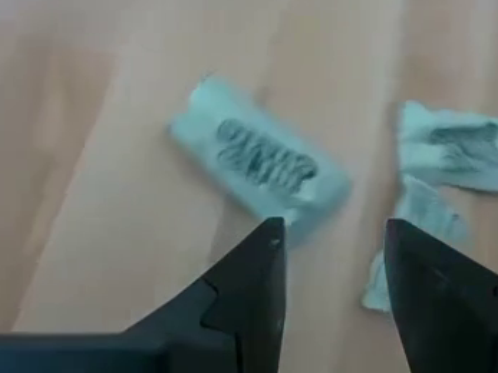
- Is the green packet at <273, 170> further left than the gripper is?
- Yes
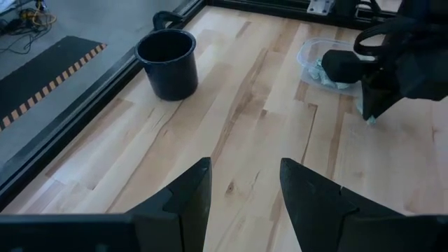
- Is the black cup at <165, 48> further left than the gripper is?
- Yes
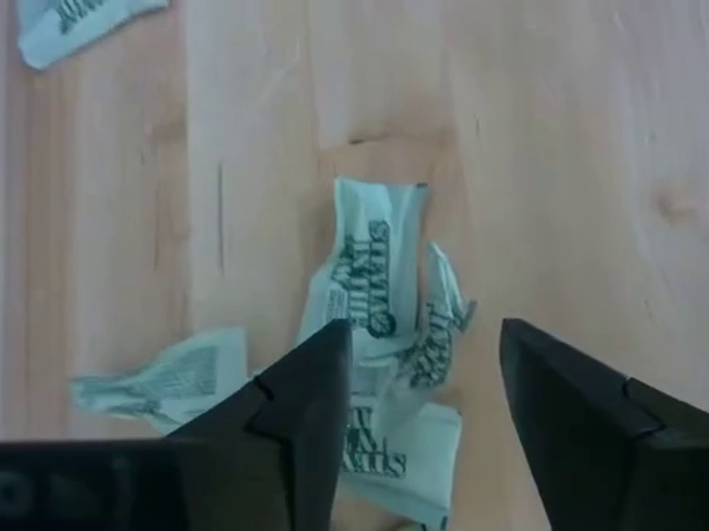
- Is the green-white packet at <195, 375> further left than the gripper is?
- Yes
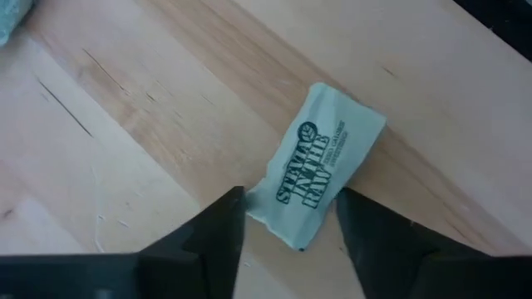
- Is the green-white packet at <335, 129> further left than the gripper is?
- No
